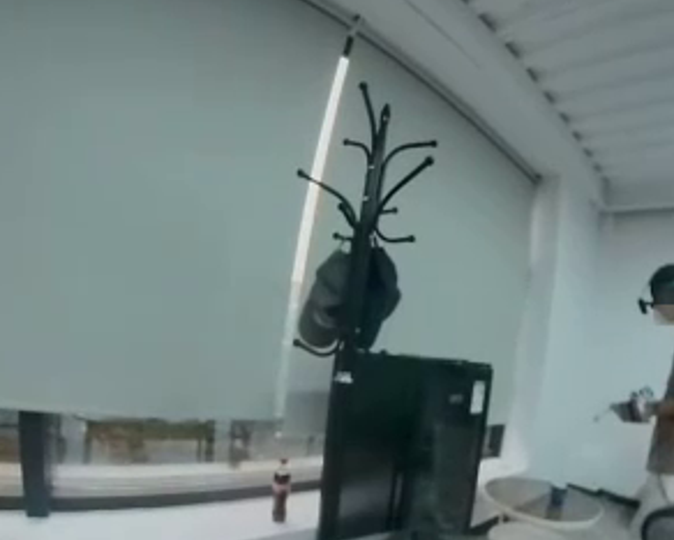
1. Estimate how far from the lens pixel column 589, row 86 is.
About 172.4 cm from the camera.
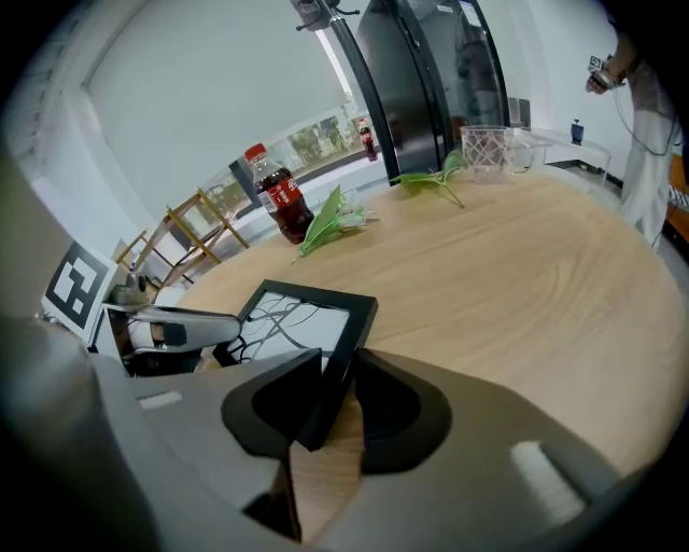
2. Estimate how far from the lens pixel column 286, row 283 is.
About 17.6 cm from the camera.
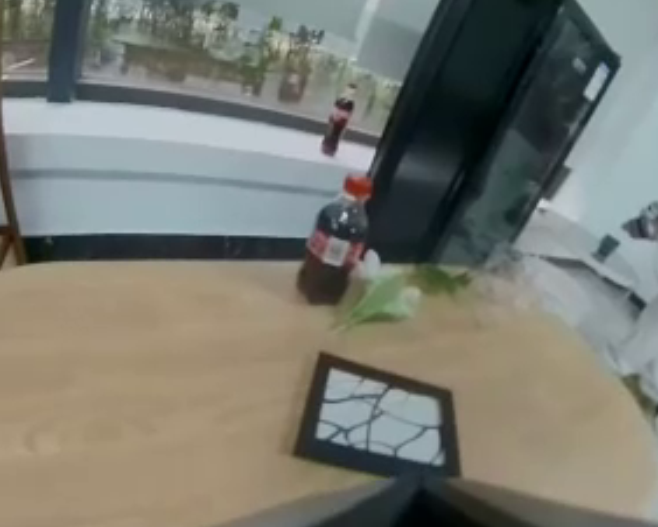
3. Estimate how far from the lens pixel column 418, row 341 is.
About 40.2 cm from the camera.
